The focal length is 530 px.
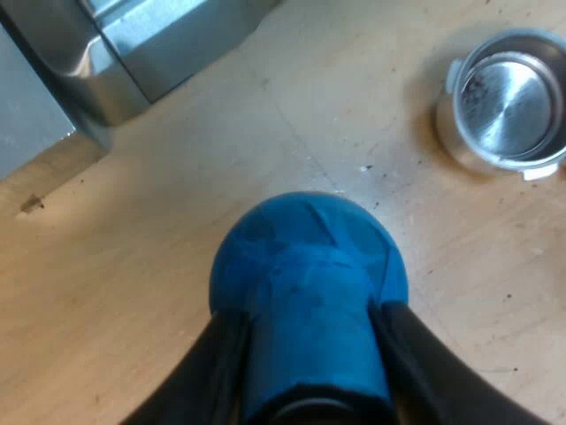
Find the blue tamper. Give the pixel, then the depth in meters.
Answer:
(309, 283), 0.102 meters

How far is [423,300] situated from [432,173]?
6.1 cm

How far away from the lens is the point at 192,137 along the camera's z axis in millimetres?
247

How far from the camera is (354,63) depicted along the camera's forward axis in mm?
257

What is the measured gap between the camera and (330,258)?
11.2 cm

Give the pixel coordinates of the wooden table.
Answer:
[133,292]

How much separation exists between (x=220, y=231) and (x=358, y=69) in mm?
101

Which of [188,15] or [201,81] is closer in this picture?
[188,15]

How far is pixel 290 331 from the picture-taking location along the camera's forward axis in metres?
0.088

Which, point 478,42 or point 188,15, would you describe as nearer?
point 188,15

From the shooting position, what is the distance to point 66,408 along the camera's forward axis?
237 millimetres

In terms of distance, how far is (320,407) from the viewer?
0.076 meters

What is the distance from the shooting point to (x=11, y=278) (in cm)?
23.7

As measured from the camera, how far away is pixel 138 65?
20.3 cm

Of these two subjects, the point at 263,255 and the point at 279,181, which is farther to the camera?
the point at 279,181

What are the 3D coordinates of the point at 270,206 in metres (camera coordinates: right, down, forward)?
(-0.005, -0.005, 0.128)

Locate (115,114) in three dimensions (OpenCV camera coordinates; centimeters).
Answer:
(-7.2, -4.6, 22.1)

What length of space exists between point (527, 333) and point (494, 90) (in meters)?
0.117
